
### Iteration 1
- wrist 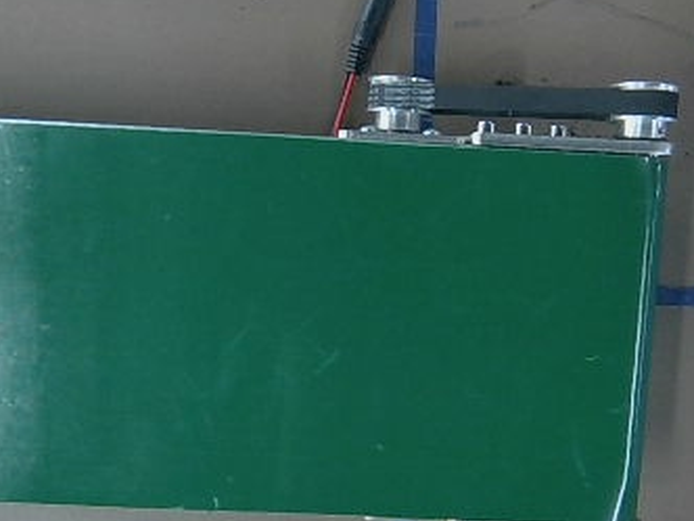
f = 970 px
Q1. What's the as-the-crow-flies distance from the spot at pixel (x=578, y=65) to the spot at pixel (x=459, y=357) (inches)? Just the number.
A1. 6.1


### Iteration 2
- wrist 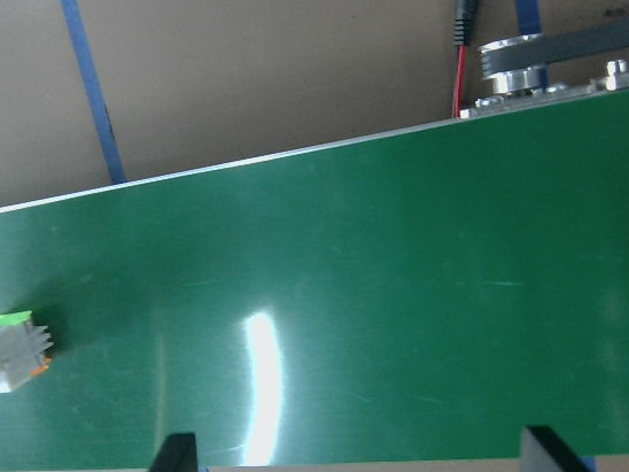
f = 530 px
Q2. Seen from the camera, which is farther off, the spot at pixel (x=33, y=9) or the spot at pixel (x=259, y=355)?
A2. spot at pixel (x=33, y=9)


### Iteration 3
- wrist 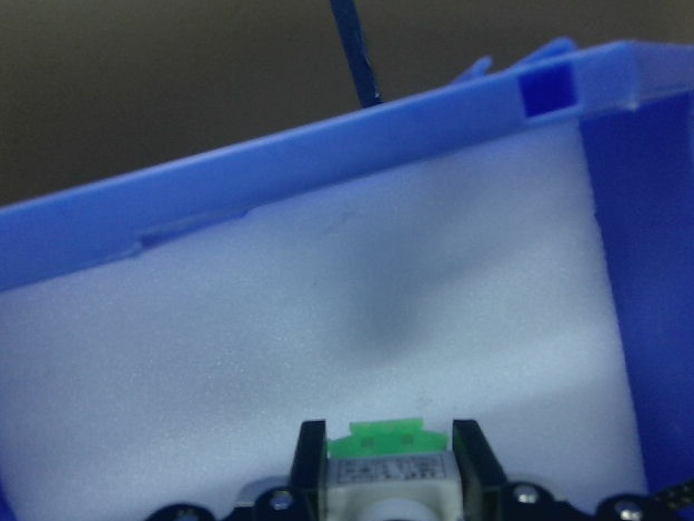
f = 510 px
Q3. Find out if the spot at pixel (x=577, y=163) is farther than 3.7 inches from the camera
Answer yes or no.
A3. yes

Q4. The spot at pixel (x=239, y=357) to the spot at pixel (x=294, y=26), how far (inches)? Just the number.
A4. 5.7

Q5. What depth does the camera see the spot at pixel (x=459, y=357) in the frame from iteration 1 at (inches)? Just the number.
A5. 15.1


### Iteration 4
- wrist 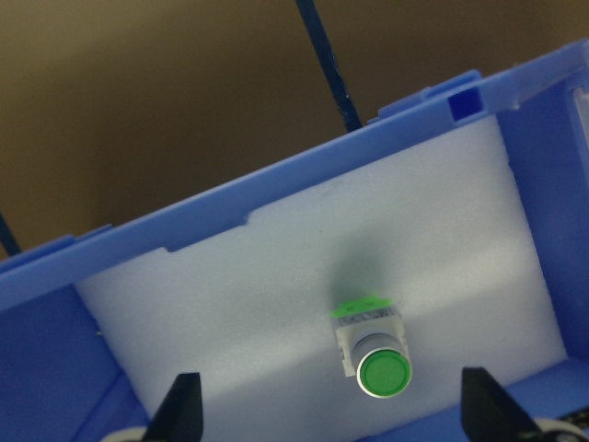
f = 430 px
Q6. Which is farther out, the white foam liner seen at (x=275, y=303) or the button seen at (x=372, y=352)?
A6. white foam liner

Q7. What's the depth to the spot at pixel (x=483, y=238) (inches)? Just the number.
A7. 11.4

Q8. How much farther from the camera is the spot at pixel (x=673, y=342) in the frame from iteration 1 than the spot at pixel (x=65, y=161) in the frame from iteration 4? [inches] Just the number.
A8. 7.0

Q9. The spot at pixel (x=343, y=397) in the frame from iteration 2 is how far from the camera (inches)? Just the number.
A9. 9.7

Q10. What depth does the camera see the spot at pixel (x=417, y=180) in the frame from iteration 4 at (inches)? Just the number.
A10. 11.1

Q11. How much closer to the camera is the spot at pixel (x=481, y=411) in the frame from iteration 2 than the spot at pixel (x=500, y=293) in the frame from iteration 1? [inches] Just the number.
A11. 5.9

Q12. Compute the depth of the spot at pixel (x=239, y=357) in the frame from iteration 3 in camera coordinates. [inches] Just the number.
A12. 9.2

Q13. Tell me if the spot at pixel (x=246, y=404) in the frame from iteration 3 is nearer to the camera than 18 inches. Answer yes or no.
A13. yes

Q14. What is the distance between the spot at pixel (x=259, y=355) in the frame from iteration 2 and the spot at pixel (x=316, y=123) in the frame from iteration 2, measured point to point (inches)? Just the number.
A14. 5.0

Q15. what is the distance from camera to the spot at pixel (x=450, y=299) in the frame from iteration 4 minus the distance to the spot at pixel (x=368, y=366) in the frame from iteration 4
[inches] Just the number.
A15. 1.8

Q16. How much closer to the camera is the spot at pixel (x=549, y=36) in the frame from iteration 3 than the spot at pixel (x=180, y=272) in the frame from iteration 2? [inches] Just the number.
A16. 1.5

